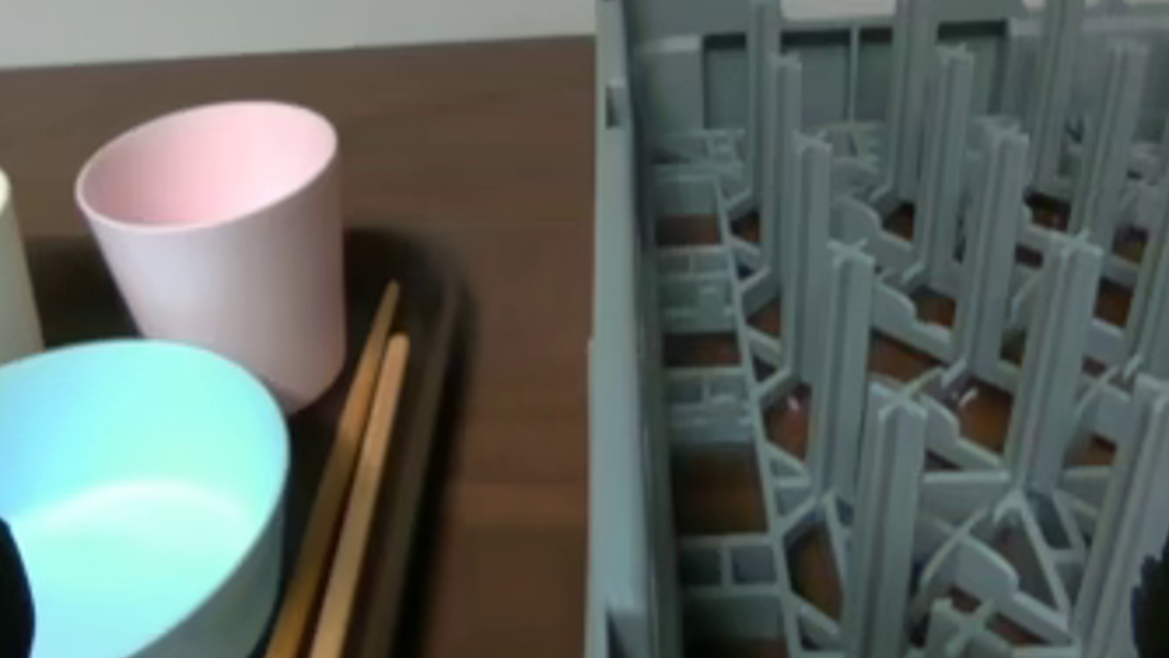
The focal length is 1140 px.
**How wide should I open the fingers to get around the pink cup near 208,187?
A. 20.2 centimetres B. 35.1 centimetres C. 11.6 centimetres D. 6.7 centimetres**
D

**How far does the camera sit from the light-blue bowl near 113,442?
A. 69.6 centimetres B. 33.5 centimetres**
B

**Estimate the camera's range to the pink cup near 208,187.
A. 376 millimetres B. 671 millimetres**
A

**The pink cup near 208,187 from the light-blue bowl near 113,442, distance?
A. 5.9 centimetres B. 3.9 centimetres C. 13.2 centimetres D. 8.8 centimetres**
D

